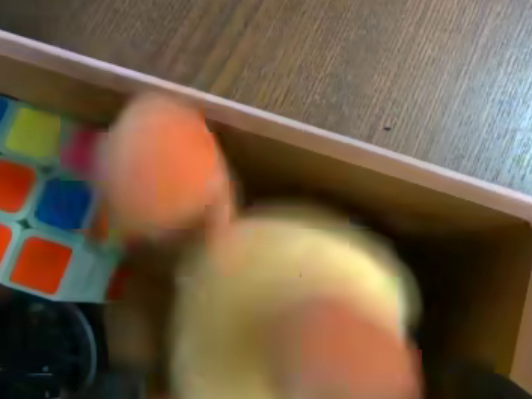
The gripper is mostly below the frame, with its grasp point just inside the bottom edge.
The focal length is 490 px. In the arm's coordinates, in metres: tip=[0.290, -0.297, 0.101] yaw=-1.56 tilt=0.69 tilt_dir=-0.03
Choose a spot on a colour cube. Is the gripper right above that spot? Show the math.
Colour cube: at (2, 210)
Spot straight below the gripper: (290, 354)
Error right in the image ≈ -0.090 m
Error up in the image ≈ 0.044 m
Image right, in the arm's axes = (cos(yaw), sin(yaw)) = (cos(-1.56), sin(-1.56)) = (0.011, -1.000)
Image up, in the arm's axes = (-sin(yaw), cos(yaw)) = (1.000, 0.011)
Move = error right * image right + error up * image up = -0.090 * (0.011, -1.000) + 0.044 * (1.000, 0.011) = (0.043, 0.090) m
Goal = tip + move = (0.290, -0.297) + (0.043, 0.090) = (0.333, -0.207) m
Length of the move = sqrt(0.043^2 + 0.090^2) = 0.100 m
Lined up (within 0.02 m)? 0.100 >= 0.02, so no
